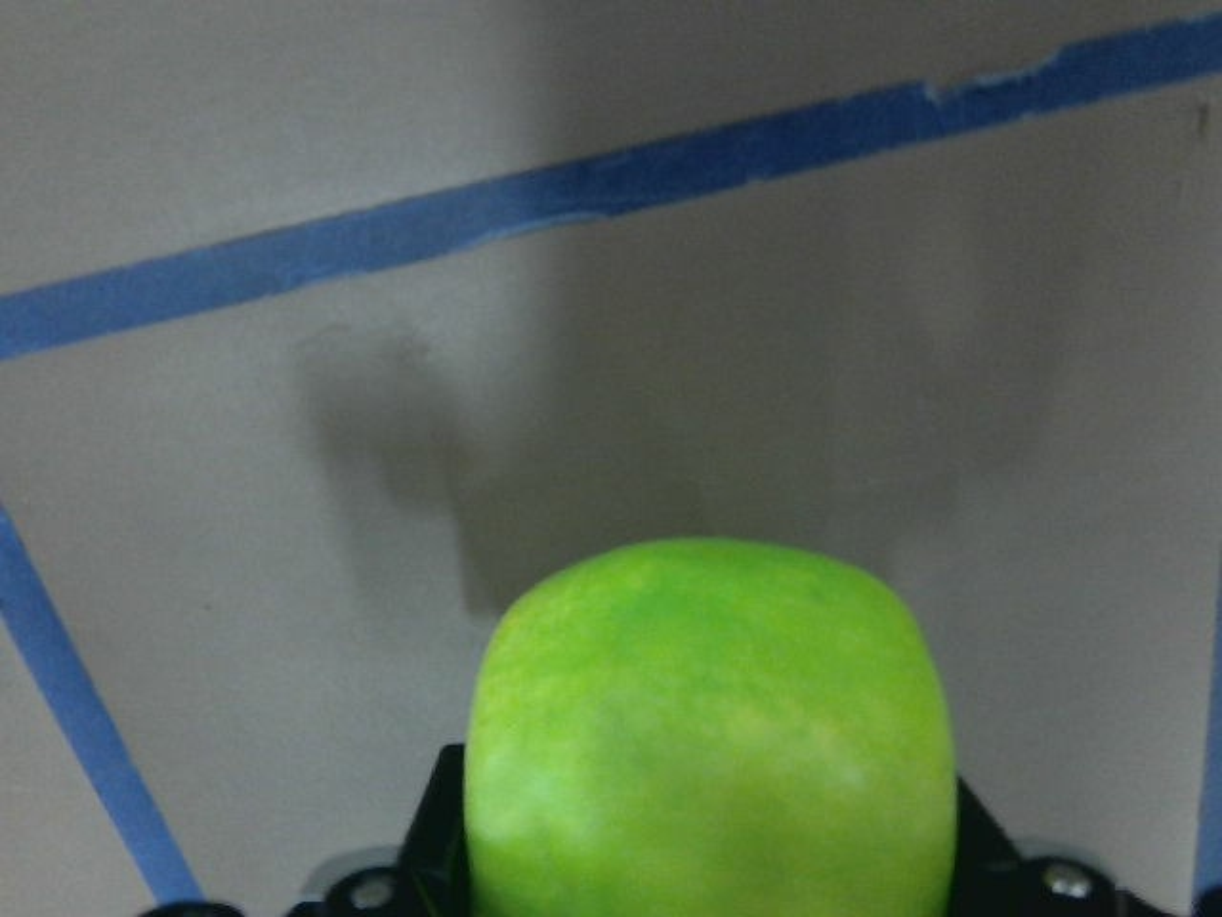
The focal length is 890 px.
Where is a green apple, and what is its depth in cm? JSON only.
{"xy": [711, 734], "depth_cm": 10.9}
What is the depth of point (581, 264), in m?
0.161
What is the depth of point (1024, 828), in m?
0.222
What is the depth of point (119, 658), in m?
0.181
